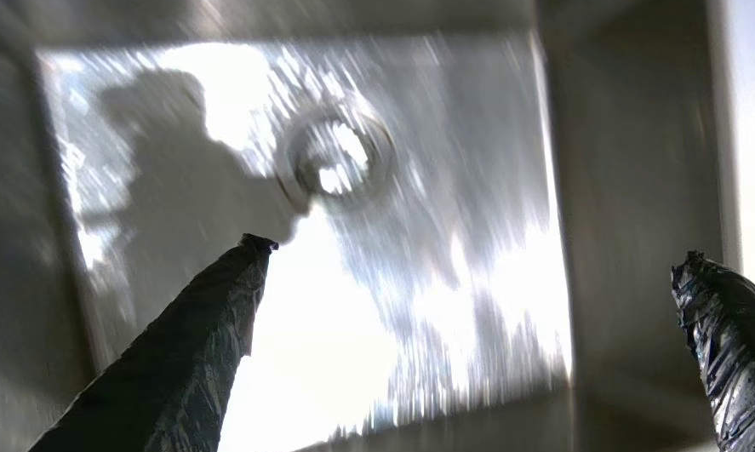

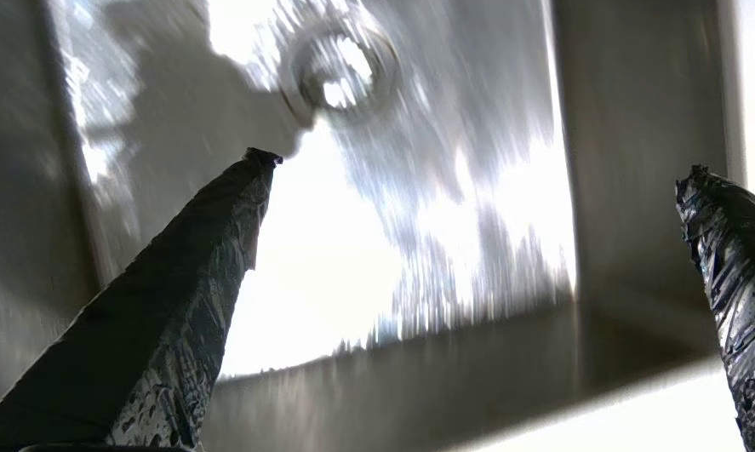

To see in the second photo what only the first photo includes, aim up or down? up
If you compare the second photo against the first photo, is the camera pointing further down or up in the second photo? down
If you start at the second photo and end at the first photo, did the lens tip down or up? up
